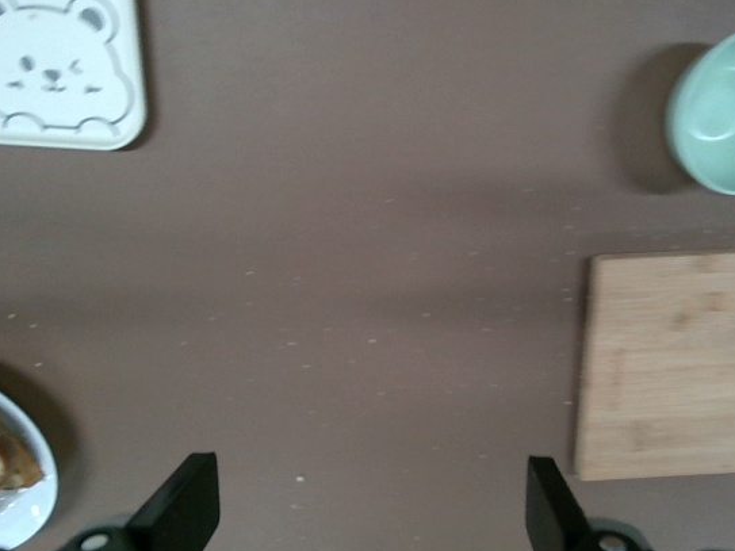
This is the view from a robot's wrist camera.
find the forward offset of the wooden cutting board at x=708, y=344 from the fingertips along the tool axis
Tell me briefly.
Looks like 12.3 inches.
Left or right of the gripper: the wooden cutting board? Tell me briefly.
Right, as far as I can tell.
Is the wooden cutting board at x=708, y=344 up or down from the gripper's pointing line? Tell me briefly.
The gripper should go down.
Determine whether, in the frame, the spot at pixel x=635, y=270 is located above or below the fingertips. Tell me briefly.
The spot at pixel x=635, y=270 appears above the fingertips in the frame.
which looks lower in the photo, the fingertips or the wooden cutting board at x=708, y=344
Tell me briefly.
The fingertips are lower in the photo.
